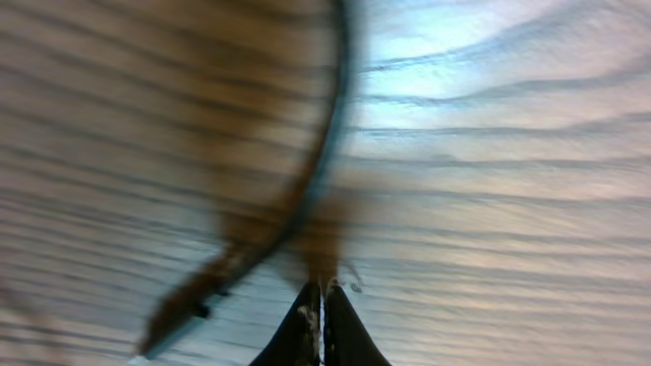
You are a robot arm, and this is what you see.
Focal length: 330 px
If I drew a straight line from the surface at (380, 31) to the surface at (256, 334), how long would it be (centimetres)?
9.4 centimetres.
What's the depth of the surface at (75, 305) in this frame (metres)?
0.095 metres.
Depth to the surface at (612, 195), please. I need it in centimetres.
9.3 centimetres.
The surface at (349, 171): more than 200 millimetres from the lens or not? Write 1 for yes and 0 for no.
0
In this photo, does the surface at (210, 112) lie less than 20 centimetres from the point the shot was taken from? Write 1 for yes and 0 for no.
1
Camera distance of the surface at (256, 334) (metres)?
0.104 metres.
